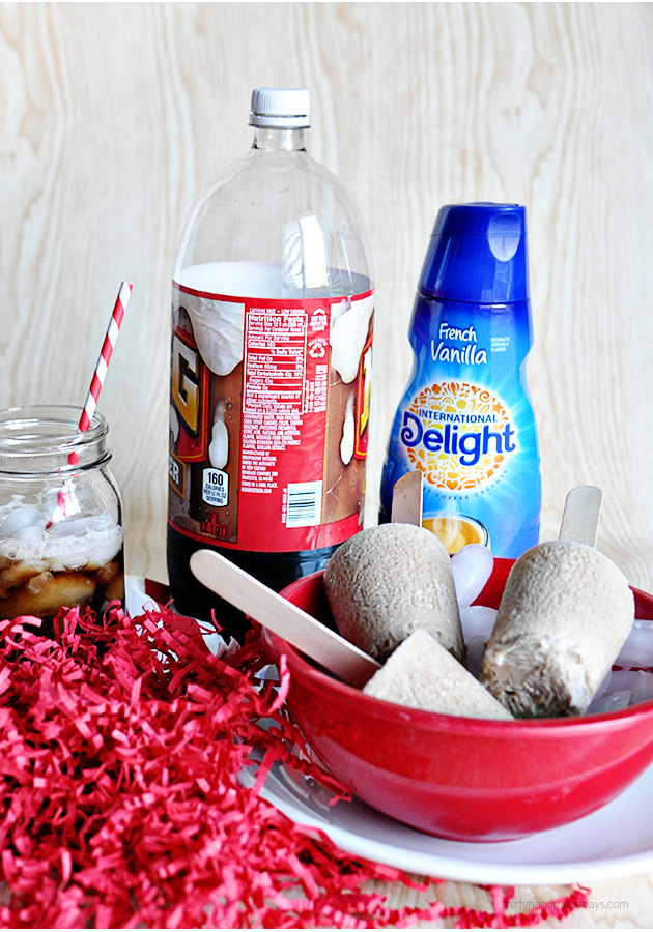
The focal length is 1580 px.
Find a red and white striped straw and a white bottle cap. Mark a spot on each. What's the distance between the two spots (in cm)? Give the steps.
Red and white striped straw: at (103, 365), depth ≈ 80.6 cm
White bottle cap: at (280, 108), depth ≈ 81.0 cm
Offset in the image plane ≈ 16.0 cm
Depth offset = 81.0 - 80.6 = 0.4 cm
Total distance = sqrt(offset in the image plane^2 + depth offset^2) = sqrt(16.0^2 + 0.4^2) = 16.0 cm
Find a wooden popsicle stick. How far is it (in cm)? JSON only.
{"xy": [282, 618], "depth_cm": 67.7}
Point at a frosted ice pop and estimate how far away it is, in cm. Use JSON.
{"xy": [558, 630], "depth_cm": 65.9}
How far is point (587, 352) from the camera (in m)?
1.117
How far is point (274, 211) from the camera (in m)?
0.898
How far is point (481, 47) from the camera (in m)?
1.068
